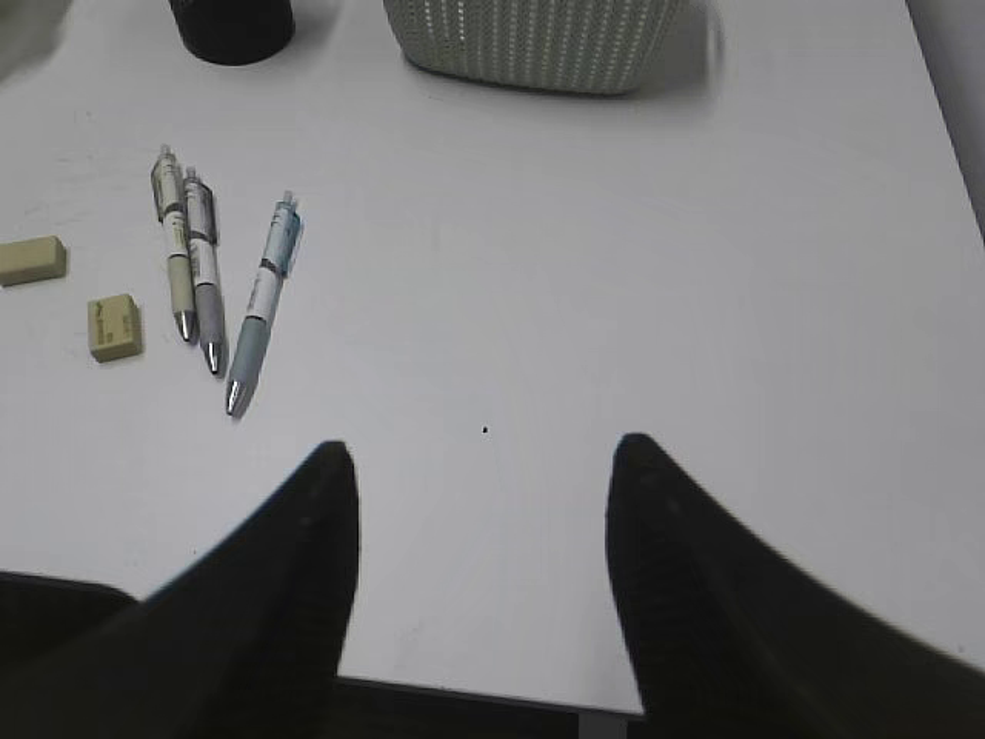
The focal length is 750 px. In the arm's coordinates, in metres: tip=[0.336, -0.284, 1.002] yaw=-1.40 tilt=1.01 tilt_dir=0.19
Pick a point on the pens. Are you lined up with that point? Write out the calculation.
Pens: pixel (263, 300)
Where the gripper would land if it went straight down: (494, 702)
Gap right in the picture: about -0.115 m
Gap up in the picture: about 0.187 m
Picture right, in the arm's axes = (cos(yaw), sin(yaw)) = (cos(-1.40), sin(-1.40)) = (0.170, -0.985)
Picture up, in the arm's axes = (-sin(yaw), cos(yaw)) = (0.985, 0.170)
Move = gap right * picture right + gap up * picture up = -0.115 * (0.170, -0.985) + 0.187 * (0.985, 0.170) = (0.165, 0.145) m
New position = tip + move = (0.336, -0.284) + (0.165, 0.145) = (0.501, -0.139) m
Distance to move = sqrt(0.165^2 + 0.145^2) = 0.220 m
Lined up (within 0.02 m)? 0.220 >= 0.02, so no
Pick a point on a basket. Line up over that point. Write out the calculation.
Basket: pixel (531, 37)
Where the gripper would land if it went straight down: (494, 702)
Gap right in the picture: about 0.029 m
Gap up in the picture: about 0.355 m
Picture right, in the arm's axes = (cos(yaw), sin(yaw)) = (cos(-1.40), sin(-1.40)) = (0.170, -0.985)
Picture up, in the arm's axes = (-sin(yaw), cos(yaw)) = (0.985, 0.170)
Move = gap right * picture right + gap up * picture up = 0.029 * (0.170, -0.985) + 0.355 * (0.985, 0.170) = (0.355, 0.032) m
New position = tip + move = (0.336, -0.284) + (0.355, 0.032) = (0.691, -0.252) m
Distance to move = sqrt(0.355^2 + 0.032^2) = 0.356 m
Lined up already (within 0.02 m)? 0.356 >= 0.02, so no
